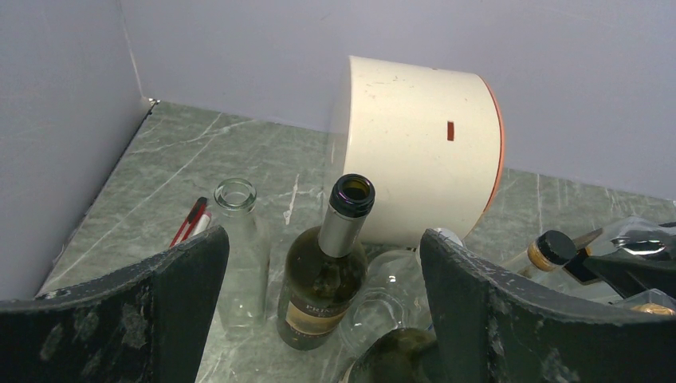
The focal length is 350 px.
(1) what's the real distance the point at [599, 30] to the point at [605, 83]
A rough figure will do. Answer in a sentence.
Solution: That's roughly 102 millimetres.
(2) Please report the distance between the lens and the point at [58, 202]. A rough figure will do. Tell me briefly.
Solution: 456 millimetres or so.
(3) Depth estimate for the point at [605, 83], please. A rough figure will do. Tell me briefly.
Solution: Roughly 565 millimetres.
(4) For the point at [440, 302] and the point at [321, 191], which is farther from the camera? Answer in a sentence.
Solution: The point at [321, 191] is the more distant one.
(5) What's the range from the camera to the point at [599, 30]? A rough figure will do. Answer in a sentence.
Solution: I'd say 504 millimetres.
